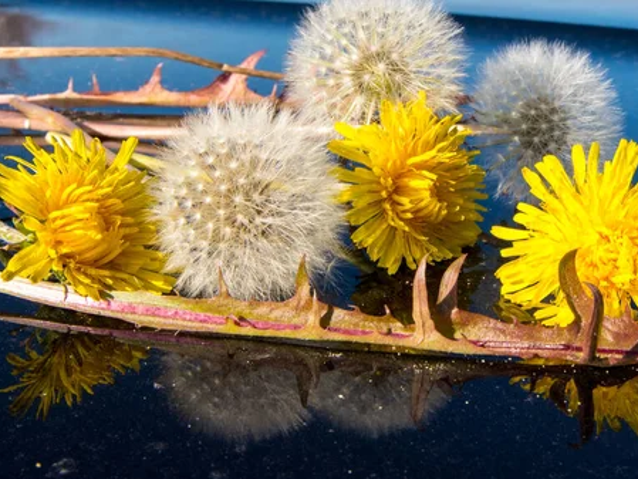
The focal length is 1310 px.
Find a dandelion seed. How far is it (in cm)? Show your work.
Location: (249, 202)
Edges: (229, 292), (273, 107)
Span in the image = √((273 - 229)² + (292 - 107)²) = 190 px
True span ≈ 3.6 cm
Distance = focal length · true span / span in the image = 1310 · 3.6 / 190 = 24.8 cm
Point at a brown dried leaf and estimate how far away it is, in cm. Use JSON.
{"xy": [141, 95], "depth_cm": 34.8}
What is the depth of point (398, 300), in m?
0.26
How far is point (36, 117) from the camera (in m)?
0.32
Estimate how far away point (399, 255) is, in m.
0.25
